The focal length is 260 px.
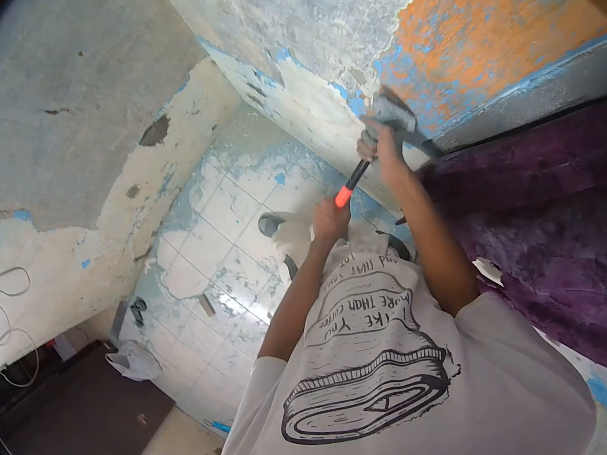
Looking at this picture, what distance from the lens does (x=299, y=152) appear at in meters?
1.481

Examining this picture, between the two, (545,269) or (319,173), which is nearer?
(545,269)

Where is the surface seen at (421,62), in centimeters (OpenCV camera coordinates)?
(14.4, -21.5, 25.5)

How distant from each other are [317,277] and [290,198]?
1.051 metres

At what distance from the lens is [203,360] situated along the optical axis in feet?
5.288

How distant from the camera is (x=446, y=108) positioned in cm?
30.5

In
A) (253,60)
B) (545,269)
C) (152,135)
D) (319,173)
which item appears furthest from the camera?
(319,173)

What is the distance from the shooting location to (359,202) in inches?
58.29

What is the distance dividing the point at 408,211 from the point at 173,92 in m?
1.037

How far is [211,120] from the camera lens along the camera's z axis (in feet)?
4.283

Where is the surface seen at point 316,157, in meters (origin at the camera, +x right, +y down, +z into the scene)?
(0.070, -0.405, 1.460)

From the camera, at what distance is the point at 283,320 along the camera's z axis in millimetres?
433

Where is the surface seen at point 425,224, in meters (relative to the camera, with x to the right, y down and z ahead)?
(0.198, -0.006, 0.389)

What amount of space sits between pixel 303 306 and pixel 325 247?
13.7 cm

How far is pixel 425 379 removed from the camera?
19.0 centimetres

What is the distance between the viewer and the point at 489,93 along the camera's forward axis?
8.28 inches

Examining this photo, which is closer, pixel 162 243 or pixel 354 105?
pixel 354 105

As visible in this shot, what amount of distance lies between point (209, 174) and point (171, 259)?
630 millimetres

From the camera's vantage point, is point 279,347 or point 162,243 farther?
point 162,243

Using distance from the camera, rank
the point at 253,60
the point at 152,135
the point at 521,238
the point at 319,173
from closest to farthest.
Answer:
the point at 521,238 < the point at 253,60 < the point at 152,135 < the point at 319,173

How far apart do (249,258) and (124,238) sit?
78.1cm

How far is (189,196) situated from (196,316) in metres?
0.809

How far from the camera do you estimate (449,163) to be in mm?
357
